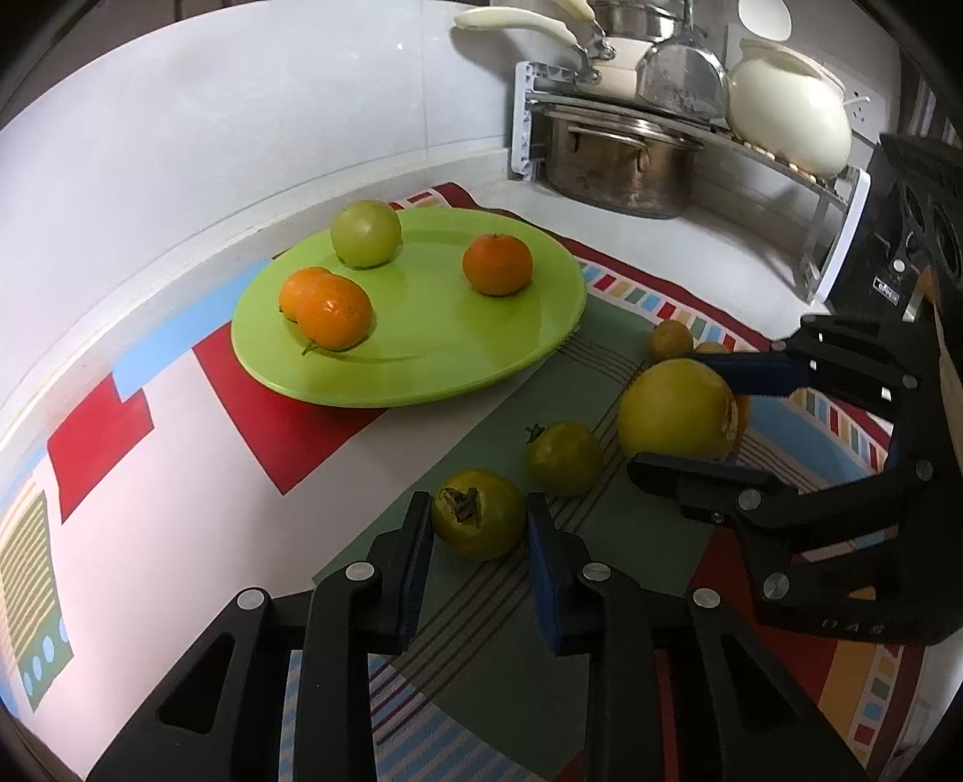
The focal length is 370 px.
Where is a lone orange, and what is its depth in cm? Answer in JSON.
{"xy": [498, 264], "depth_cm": 19.8}
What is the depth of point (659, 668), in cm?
9.1
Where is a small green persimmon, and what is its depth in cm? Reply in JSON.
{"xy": [478, 514], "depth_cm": 10.3}
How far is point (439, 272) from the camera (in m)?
0.237
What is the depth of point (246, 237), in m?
0.224
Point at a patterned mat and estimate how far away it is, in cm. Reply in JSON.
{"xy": [180, 456], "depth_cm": 14.6}
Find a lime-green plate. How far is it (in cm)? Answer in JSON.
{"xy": [530, 355], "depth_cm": 16.2}
